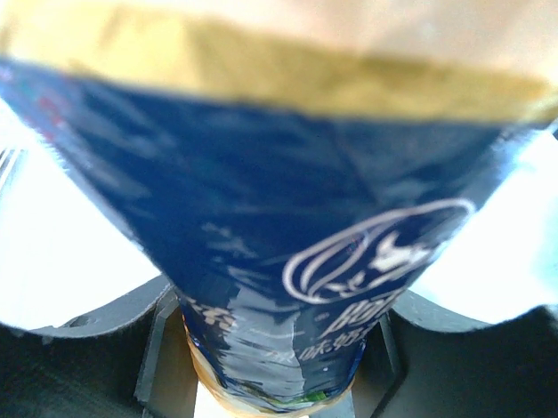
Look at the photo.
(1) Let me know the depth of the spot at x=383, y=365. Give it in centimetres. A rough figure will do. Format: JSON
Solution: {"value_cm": 8}
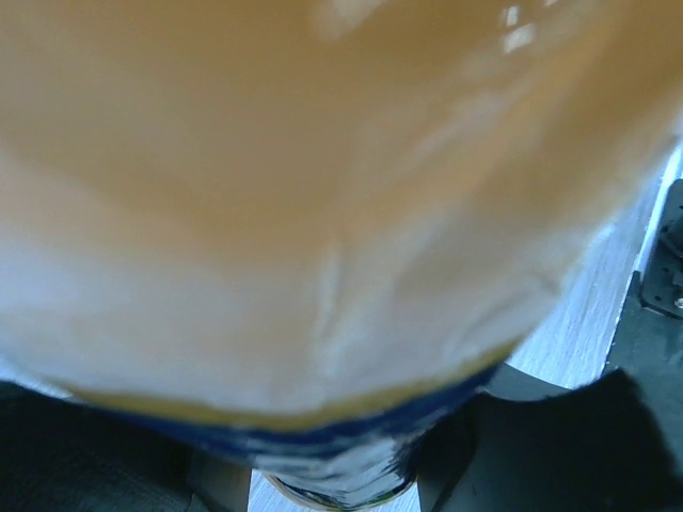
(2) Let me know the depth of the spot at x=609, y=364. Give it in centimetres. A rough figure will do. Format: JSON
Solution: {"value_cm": 41}
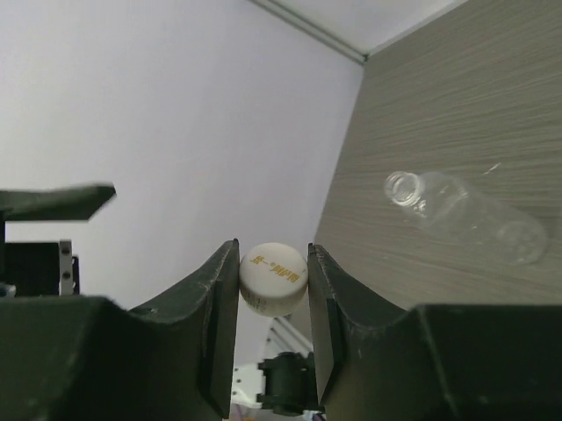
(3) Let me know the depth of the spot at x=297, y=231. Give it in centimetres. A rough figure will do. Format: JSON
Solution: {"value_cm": 90}
